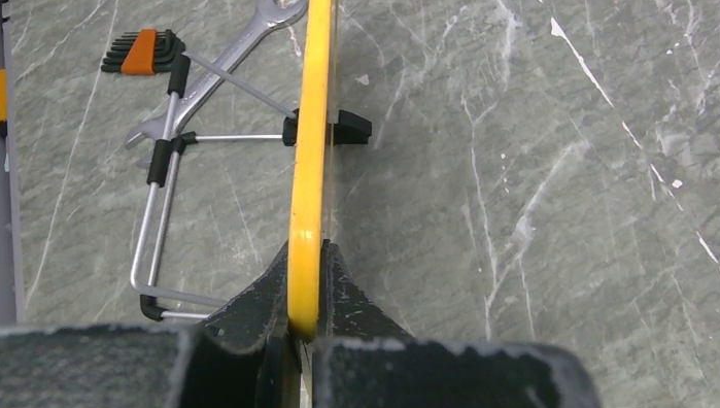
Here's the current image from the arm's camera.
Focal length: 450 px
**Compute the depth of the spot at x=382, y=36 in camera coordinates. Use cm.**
About 41.0 cm.

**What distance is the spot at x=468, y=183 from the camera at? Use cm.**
It's about 35.6 cm away.

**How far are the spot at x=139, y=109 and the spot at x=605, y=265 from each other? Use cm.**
approx 40.8 cm

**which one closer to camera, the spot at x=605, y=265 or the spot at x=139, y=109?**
The spot at x=605, y=265 is in front.

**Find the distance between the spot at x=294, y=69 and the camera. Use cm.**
Roughly 40.4 cm from the viewpoint.

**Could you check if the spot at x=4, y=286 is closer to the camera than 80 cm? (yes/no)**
yes

